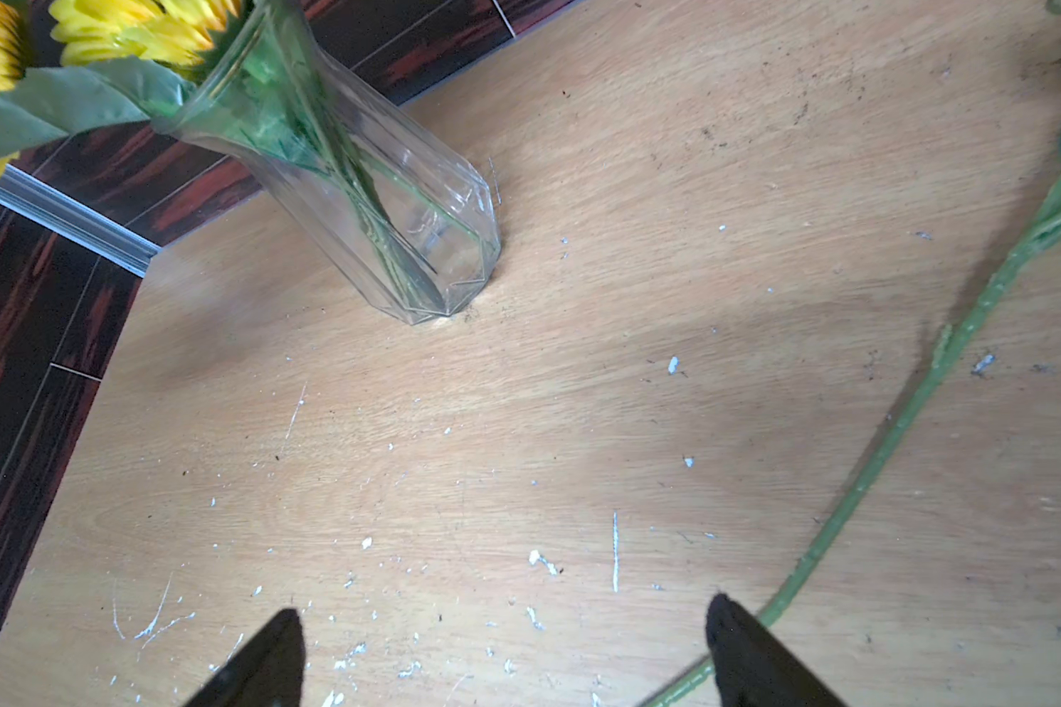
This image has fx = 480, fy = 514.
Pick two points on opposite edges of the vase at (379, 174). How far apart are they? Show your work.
True size: about 17.6 cm
Edge pixels: (225, 48), (492, 267)
Size in the image = sqrt((492 - 225)^2 + (267 - 48)^2) = 345 px
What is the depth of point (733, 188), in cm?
25.6
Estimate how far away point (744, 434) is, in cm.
20.8
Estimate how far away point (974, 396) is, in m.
0.172
